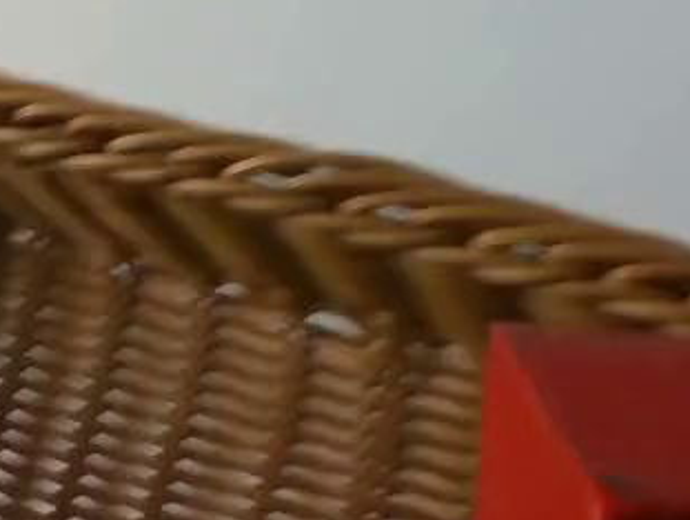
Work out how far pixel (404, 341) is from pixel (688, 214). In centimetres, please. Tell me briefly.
Taking depth into account, pixel (404, 341) and pixel (688, 214) are 10.6 cm apart.
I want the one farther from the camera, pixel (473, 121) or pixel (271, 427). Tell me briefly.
Given pixel (473, 121) and pixel (271, 427), the farther one from the lens is pixel (473, 121).
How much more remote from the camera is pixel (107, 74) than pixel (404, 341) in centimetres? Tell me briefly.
Pixel (107, 74) is more remote from the camera than pixel (404, 341) by 14.5 cm.
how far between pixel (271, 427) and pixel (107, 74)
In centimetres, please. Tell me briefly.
distance from pixel (271, 427) to pixel (107, 74) is roughly 20.0 cm
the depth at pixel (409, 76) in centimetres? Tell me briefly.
From where the picture was taken, pixel (409, 76) is about 49.7 cm away.
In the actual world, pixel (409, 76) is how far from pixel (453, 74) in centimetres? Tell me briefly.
The actual distance between pixel (409, 76) and pixel (453, 74) is close to 1.7 cm.
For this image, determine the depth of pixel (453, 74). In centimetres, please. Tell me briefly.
The range from the camera to pixel (453, 74) is 49.1 cm.
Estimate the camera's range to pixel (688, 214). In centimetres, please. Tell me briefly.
From where the picture was taken, pixel (688, 214) is about 44.0 cm away.
